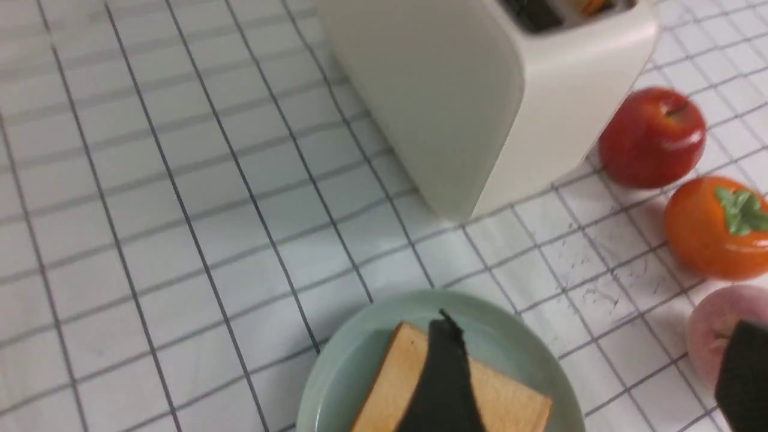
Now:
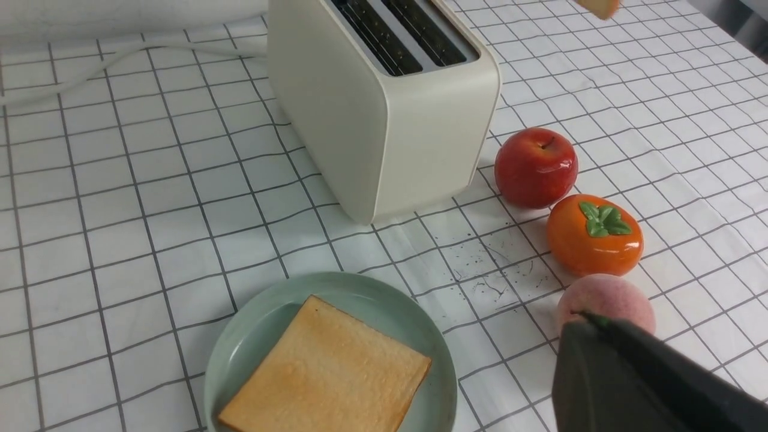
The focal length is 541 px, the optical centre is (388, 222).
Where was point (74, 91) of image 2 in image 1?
[72, 40]
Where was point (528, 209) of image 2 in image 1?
[637, 189]
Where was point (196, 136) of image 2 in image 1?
[234, 100]
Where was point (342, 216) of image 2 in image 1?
[423, 208]
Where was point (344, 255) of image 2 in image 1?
[431, 262]
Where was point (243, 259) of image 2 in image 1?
[314, 272]
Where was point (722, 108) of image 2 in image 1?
out of view
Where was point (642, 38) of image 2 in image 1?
out of view
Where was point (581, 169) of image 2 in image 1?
hidden
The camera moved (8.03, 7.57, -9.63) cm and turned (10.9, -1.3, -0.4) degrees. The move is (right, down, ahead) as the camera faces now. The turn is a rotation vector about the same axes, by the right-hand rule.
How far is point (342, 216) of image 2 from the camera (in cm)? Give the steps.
Same point in image 1: (423, 208)
Lens distortion: small
Corrected for the turn = (423, 208) rotated by (-10.9, 1.3, 0.4) degrees = (436, 312)
Parallax in y = 312 - 216 = 96 px
Pixels from centre = 312 - 222 = 90 px
Depth = (focal length * move down - pixels from centre * move ahead) / parallax = (541 * 7.57 - 90 * (-9.63)) / 96 = (4095.37 - (-866.7)) / 96 = 4962.07 / 96 = 51.7 cm
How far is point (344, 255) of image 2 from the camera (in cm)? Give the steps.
Same point in image 1: (431, 262)
Lens distortion: small
Corrected for the turn = (431, 262) rotated by (-10.9, 1.3, 0.4) degrees = (444, 369)
Parallax in y = 369 - 255 = 114 px
Pixels from centre = 369 - 222 = 147 px
Depth = (focal length * move down - pixels from centre * move ahead) / parallax = (541 * 7.57 - 147 * (-9.63)) / 114 = (4095.37 - (-1415.61)) / 114 = 5510.98 / 114 = 48.3 cm
